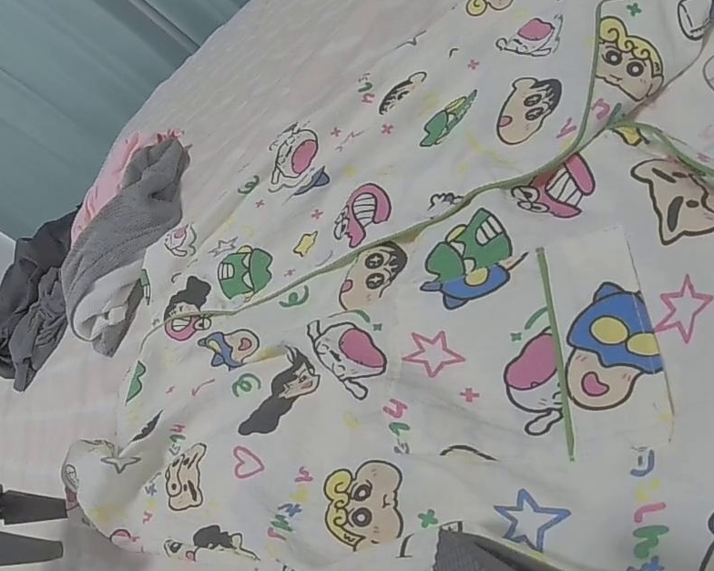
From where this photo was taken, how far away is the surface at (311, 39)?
62.1 cm

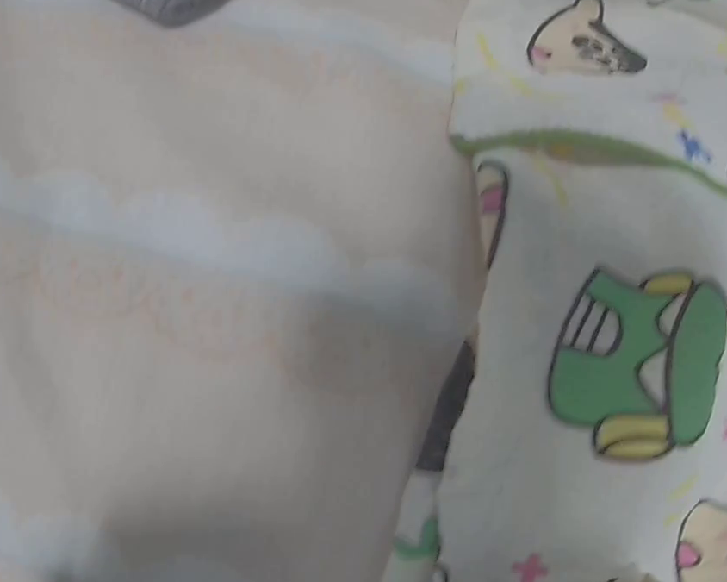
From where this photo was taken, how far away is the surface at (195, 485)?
8.1 cm

